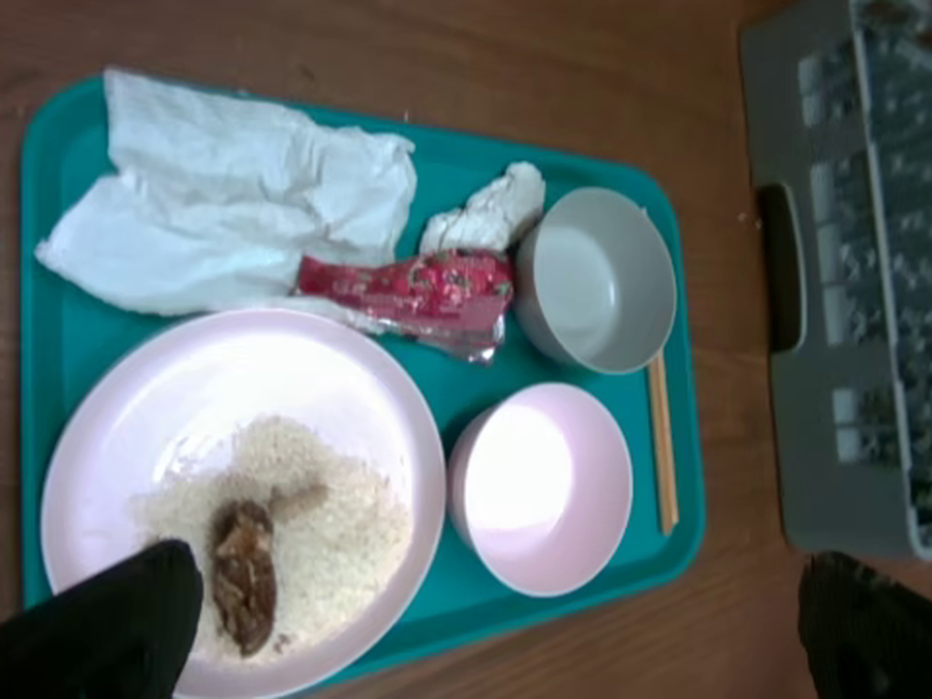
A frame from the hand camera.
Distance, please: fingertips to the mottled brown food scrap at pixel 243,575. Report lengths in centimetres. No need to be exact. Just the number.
24

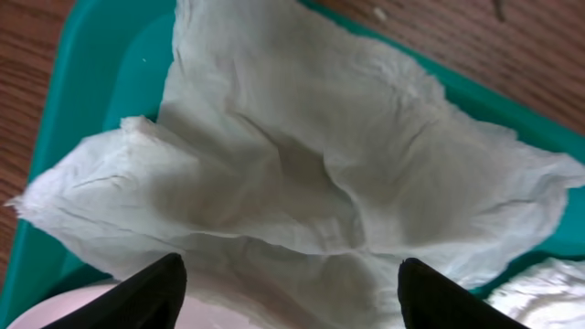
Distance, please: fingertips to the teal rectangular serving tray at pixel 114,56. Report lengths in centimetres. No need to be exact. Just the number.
10

